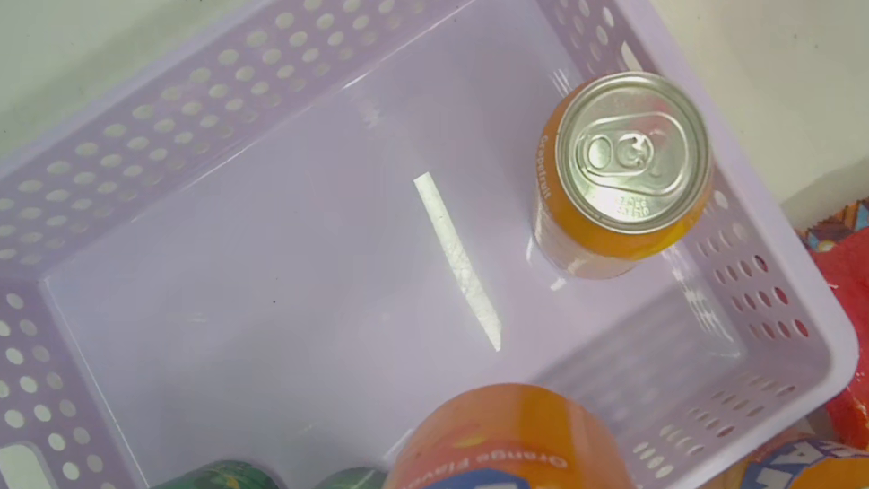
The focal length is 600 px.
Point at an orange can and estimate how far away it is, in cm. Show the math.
Location: (624, 149)
Opposite edges: (536, 172), (710, 177)
Apparent size = sqrt((710 - 536)^2 + (177 - 172)^2) = 174 px
Physical size ≈ 6.0 cm
Depth = focal length * physical size / apparent size = 600 * 6.0 / 174 = 20.7 cm
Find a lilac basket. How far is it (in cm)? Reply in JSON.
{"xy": [247, 266], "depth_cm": 32.7}
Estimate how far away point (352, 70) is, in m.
0.331
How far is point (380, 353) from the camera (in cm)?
32.1
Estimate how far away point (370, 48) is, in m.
0.324
